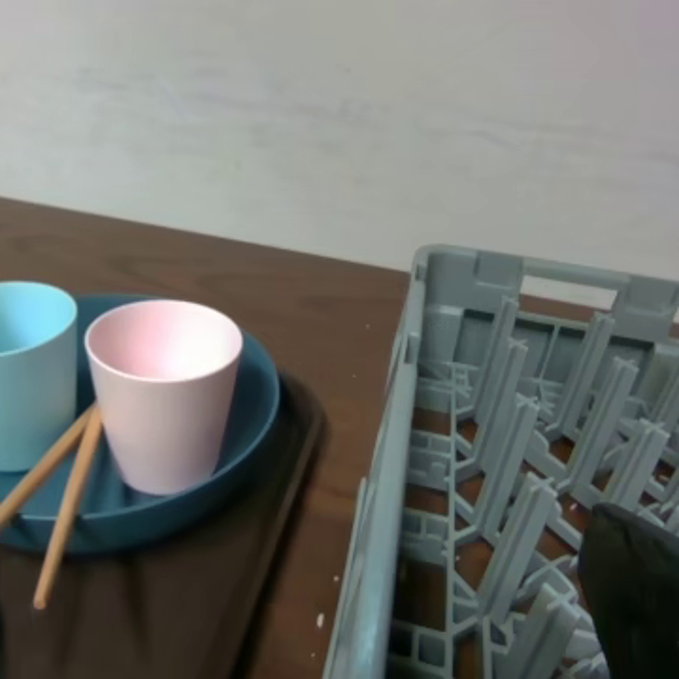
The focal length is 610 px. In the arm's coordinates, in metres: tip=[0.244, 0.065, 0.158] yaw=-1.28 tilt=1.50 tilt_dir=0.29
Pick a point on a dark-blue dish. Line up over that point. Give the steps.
Dark-blue dish: at (127, 517)
Going straight down, the gripper lands: below the picture
Offset right in the picture ≈ -0.057 m
Offset up in the picture ≈ 0.129 m
Picture right, in the arm's axes = (cos(yaw), sin(yaw)) = (cos(-1.28), sin(-1.28)) = (0.287, -0.958)
Picture up, in the arm's axes = (-sin(yaw), cos(yaw)) = (0.958, 0.287)
Move = offset right * picture right + offset up * picture up = -0.057 * (0.287, -0.958) + 0.129 * (0.958, 0.287) = (0.107, 0.092) m
New position = tip + move = (0.244, 0.065) + (0.107, 0.092) = (0.351, 0.157) m
Distance to move = sqrt(0.107^2 + 0.092^2) = 0.141 m
Lined up before moving (within 0.02 m)? 0.141 >= 0.02, so no
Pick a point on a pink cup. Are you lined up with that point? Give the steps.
Pink cup: at (165, 342)
Going straight down, the gripper lands: below the picture
Offset right in the picture ≈ -0.053 m
Offset up in the picture ≈ 0.219 m
Picture right, in the arm's axes = (cos(yaw), sin(yaw)) = (cos(-1.28), sin(-1.28)) = (0.287, -0.958)
Picture up, in the arm's axes = (-sin(yaw), cos(yaw)) = (0.958, 0.287)
Move = offset right * picture right + offset up * picture up = -0.053 * (0.287, -0.958) + 0.219 * (0.958, 0.287) = (0.195, 0.114) m
New position = tip + move = (0.244, 0.065) + (0.195, 0.114) = (0.439, 0.179) m
Distance to move = sqrt(0.195^2 + 0.114^2) = 0.226 m
Lined up (within 0.02 m)? 0.226 >= 0.02, so no
